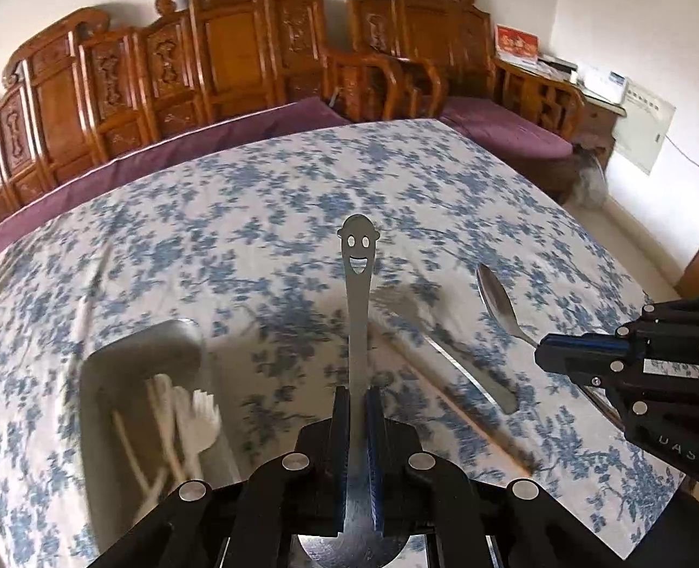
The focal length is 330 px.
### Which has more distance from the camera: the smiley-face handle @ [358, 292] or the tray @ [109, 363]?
tray

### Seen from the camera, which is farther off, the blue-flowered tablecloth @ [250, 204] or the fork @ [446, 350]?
blue-flowered tablecloth

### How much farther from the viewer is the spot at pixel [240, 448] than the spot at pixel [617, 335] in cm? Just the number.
9.1

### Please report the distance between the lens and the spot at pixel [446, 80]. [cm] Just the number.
71.6

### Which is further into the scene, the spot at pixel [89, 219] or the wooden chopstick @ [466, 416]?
spot at pixel [89, 219]

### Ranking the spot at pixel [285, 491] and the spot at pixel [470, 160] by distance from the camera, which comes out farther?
spot at pixel [470, 160]

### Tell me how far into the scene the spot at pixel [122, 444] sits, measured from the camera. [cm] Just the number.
20.8

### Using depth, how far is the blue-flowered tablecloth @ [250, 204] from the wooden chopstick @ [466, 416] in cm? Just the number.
37.4

